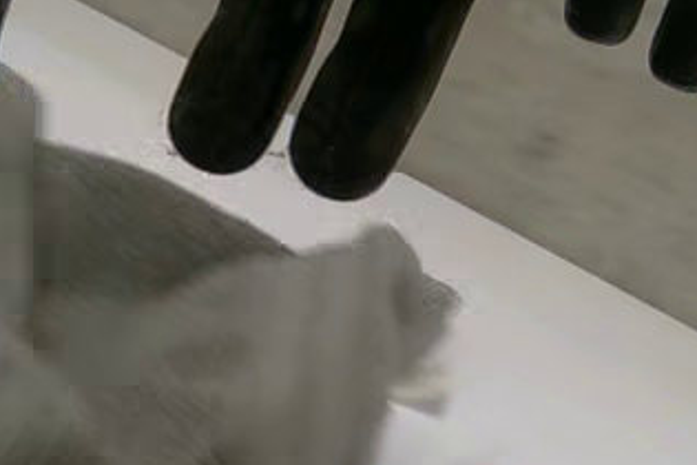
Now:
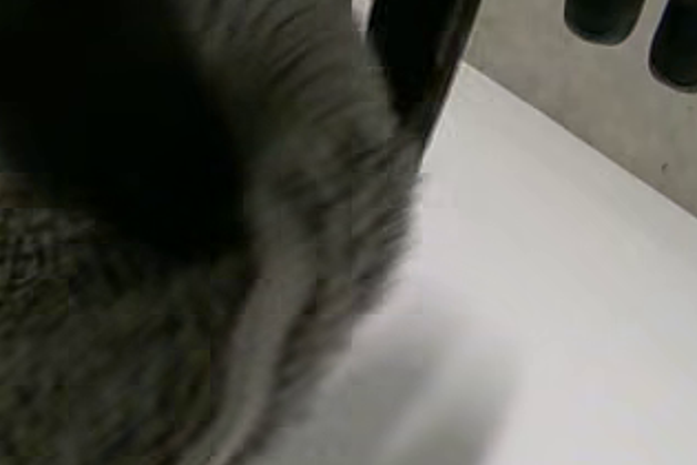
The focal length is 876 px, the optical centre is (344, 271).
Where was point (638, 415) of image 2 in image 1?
out of view
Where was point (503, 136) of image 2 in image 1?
[569, 326]
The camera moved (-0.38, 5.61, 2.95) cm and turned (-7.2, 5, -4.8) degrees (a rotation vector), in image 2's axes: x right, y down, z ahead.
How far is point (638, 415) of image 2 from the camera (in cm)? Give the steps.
Match in image 1: out of view, so can't triangulate
Depth by eye: about 27.8 cm
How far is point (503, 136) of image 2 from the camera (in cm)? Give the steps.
Match in image 1: (569, 326)
Lens distortion: small
Corrected for the turn = (569, 326) rotated by (7.2, -5, 4.8) degrees = (488, 231)
Disparity in y = 231 - 136 = 95 px
Pixels from centre = 231 - 271 = -40 px
Depth = (focal length * move down - pixels from centre * move ahead) / disparity = (876 * 5.61 - (-40) * 2.95) / 95 = (4914.36 - (-118)) / 95 = 5032.36 / 95 = 53.0 cm
